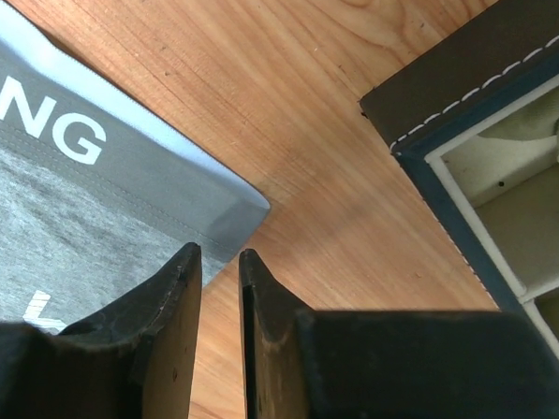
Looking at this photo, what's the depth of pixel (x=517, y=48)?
Around 10.1 cm
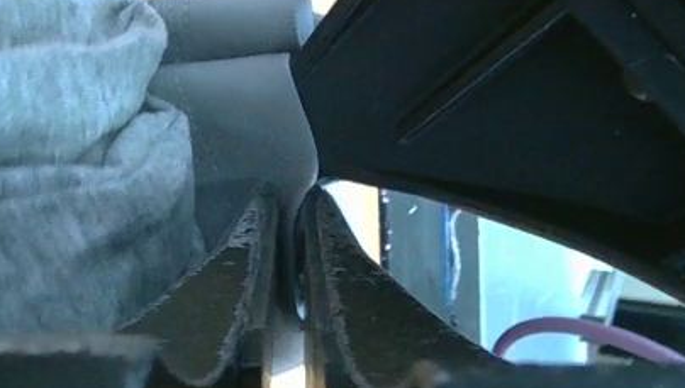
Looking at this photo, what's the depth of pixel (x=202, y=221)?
Around 14.1 cm
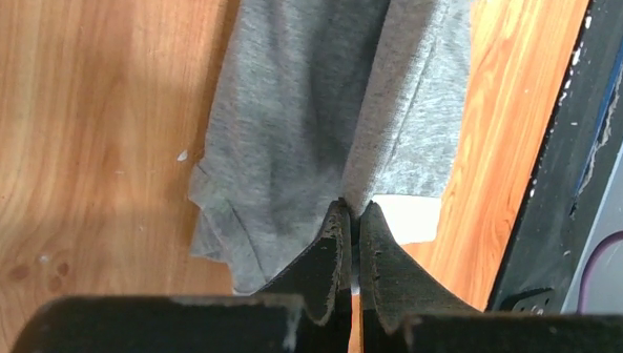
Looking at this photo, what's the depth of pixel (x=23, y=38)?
Around 12.7 cm
